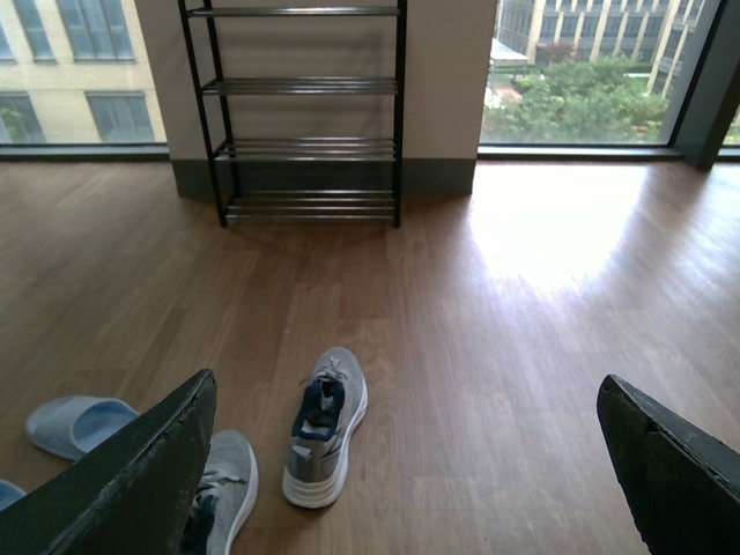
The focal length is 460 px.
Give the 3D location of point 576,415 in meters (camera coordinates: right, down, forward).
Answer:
(0.322, 0.207, 0.714)

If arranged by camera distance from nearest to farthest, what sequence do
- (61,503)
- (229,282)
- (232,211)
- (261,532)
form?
(61,503), (261,532), (229,282), (232,211)

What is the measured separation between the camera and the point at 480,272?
106.3 cm

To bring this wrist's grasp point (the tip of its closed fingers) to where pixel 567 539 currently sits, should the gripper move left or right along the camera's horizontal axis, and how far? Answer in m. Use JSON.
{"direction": "right", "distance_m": 0.235}

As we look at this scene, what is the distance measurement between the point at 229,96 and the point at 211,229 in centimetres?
37.6

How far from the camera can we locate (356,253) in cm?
112.7

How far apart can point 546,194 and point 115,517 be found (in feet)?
5.057

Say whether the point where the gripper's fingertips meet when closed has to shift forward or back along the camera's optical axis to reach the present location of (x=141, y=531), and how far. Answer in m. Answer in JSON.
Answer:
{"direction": "back", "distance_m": 0.027}

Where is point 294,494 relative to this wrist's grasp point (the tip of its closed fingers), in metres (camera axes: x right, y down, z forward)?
(-0.103, 0.242, 0.474)

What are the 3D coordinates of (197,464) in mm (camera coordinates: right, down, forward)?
(-34, 35, 89)

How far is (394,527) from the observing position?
576 mm

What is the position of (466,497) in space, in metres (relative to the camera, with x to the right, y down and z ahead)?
(0.127, 0.284, 0.606)

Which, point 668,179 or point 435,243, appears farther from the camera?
point 668,179

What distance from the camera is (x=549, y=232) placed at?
4.038 ft

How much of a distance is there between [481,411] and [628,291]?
1.676 feet

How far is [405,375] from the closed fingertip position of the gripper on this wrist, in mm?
699

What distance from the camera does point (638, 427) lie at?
8.5 centimetres

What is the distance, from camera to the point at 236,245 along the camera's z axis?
1155mm

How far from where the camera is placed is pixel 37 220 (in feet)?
4.162

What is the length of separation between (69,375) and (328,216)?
72.9cm

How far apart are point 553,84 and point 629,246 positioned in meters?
0.805

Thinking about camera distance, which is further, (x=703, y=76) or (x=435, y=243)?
(x=703, y=76)

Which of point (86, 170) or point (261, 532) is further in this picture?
point (86, 170)

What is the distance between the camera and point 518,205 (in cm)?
138.3

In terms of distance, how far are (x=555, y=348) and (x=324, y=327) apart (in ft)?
1.418

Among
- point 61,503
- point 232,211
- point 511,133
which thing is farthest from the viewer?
point 511,133

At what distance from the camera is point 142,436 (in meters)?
0.076
